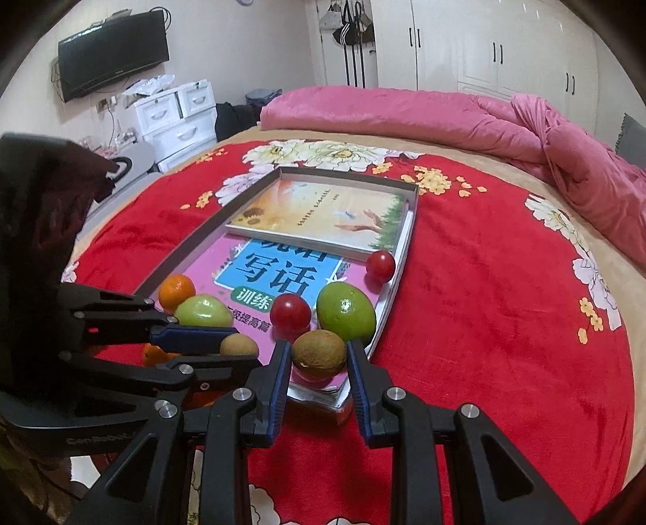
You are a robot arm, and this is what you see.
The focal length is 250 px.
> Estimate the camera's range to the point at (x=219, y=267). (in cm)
approximately 25.6 centimeters
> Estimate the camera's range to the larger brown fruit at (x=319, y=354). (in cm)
approximately 11.1 centimeters
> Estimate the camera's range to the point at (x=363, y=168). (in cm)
approximately 39.2 centimeters
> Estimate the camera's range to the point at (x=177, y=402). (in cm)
approximately 7.7 centimeters
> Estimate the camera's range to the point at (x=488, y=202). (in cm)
approximately 28.8 centimeters
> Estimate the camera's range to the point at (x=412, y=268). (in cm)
approximately 23.0 centimeters
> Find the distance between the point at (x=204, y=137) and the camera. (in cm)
approximately 126.0 centimeters
